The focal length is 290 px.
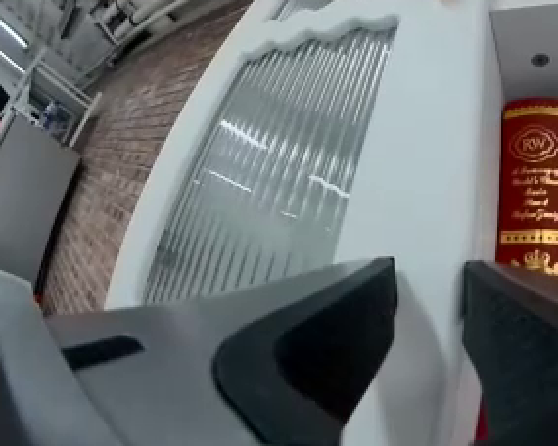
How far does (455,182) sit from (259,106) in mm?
172

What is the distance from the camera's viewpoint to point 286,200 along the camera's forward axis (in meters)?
0.185

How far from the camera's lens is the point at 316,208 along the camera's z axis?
0.171 meters

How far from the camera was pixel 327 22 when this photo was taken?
0.202 metres

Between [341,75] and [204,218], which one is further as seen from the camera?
[204,218]

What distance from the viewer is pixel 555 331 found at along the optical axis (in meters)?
0.050

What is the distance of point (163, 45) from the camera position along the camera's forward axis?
2.021m

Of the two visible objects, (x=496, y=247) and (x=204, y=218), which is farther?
(x=204, y=218)

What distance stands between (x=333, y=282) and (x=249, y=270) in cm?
10.9

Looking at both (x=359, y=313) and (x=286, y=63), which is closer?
(x=359, y=313)

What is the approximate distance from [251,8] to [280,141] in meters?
0.229

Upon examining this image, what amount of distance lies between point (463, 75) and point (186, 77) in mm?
1466

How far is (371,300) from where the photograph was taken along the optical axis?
9.8 centimetres

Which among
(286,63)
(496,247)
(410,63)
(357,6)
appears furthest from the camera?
(286,63)

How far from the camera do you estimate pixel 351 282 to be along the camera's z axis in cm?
9.4

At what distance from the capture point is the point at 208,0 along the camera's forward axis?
1.558 meters

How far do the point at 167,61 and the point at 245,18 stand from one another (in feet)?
5.590

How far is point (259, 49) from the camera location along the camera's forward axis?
26.1cm

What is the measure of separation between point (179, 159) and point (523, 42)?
0.300 m

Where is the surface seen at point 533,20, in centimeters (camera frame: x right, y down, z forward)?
(15.3, -12.4, 10.8)

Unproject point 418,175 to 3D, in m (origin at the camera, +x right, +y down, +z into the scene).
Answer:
(0.060, -0.019, 0.122)

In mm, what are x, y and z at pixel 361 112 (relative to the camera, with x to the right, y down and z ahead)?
(44, -63, 161)

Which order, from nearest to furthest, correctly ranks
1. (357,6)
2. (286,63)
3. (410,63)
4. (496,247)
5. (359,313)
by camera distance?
(359,313)
(410,63)
(496,247)
(357,6)
(286,63)
